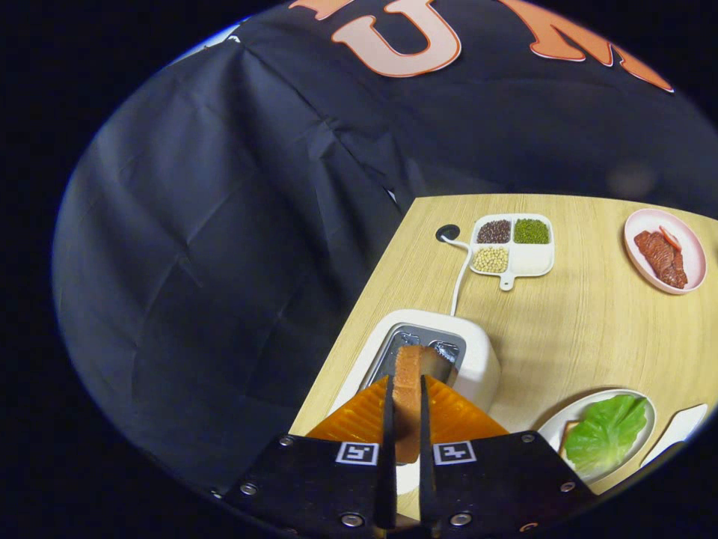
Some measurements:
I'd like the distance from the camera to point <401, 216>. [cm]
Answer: 93.1 centimeters
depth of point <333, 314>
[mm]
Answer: 896 millimeters
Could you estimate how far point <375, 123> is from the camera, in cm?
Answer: 65.7 centimeters
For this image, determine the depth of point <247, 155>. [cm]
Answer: 62.2 centimeters
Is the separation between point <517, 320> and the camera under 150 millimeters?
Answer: nope
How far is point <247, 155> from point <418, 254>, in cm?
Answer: 61.2 centimeters
